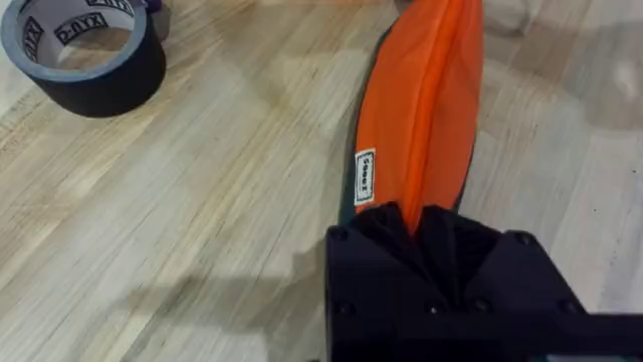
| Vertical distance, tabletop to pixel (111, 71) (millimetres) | 47 |
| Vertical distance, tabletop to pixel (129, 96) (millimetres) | 15 |
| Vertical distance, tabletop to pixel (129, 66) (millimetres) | 41 |
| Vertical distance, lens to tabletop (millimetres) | 268 |
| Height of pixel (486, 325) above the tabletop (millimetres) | 193 |
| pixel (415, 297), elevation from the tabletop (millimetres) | 179 |
